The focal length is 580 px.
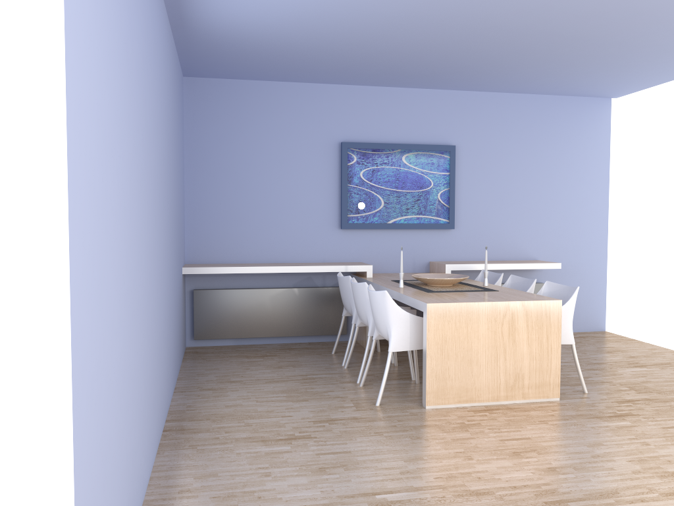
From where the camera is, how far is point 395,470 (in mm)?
2967

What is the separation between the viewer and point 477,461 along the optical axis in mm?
3083

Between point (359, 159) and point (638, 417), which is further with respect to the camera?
point (359, 159)

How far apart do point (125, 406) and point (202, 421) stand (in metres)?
1.61

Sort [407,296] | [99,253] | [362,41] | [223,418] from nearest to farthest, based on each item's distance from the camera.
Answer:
[99,253] → [223,418] → [407,296] → [362,41]

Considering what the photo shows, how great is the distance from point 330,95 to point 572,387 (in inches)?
143

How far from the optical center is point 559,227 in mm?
6661

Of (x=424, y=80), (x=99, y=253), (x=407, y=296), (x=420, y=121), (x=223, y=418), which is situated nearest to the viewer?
(x=99, y=253)

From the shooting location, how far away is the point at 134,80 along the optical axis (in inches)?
96.9

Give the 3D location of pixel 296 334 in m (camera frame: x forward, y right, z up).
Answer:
(6.04, -0.42, -0.84)

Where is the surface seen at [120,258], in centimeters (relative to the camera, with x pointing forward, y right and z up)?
(207, -77, -2)

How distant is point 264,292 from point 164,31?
2835 millimetres

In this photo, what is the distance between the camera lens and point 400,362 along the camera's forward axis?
5.29 m

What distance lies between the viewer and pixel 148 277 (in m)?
2.88

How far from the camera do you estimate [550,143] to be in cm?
659

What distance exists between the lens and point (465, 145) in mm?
6389

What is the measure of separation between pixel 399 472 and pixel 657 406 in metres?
2.18

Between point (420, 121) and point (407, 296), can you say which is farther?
point (420, 121)

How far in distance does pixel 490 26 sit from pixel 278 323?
341cm

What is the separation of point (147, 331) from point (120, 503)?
3.06ft

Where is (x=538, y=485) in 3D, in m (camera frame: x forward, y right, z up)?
(2.81, 0.97, -1.12)

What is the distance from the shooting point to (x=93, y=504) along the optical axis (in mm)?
1620
